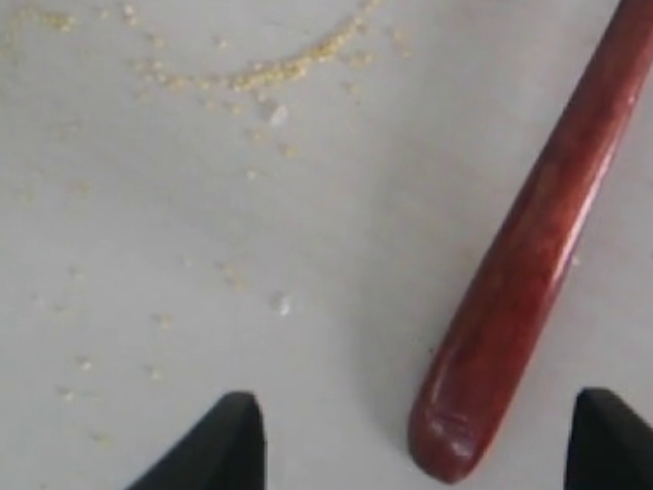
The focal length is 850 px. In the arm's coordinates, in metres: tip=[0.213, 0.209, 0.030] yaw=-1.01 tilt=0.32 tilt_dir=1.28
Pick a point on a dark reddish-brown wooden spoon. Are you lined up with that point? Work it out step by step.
Dark reddish-brown wooden spoon: at (463, 401)
Going straight down, the gripper lands at: (452, 385)
Offset right in the picture ≈ 0.002 m
Offset up in the picture ≈ -0.002 m
Picture right, in the arm's axes = (cos(yaw), sin(yaw)) = (cos(-1.01), sin(-1.01)) = (0.532, -0.847)
Picture up, in the arm's axes = (-sin(yaw), cos(yaw)) = (0.847, 0.532)
Move = offset right × picture right + offset up × picture up = 0.002 × (0.532, -0.847) + (-0.002) × (0.847, 0.532) = (-0.001, -0.003) m
New position = tip + move = (0.213, 0.209) + (-0.001, -0.003) = (0.212, 0.206) m
Length of the move = √((-0.001)² + (-0.003)²) = 0.003 m
Lined up (within 0.02 m)? 0.003 < 0.02, so yes
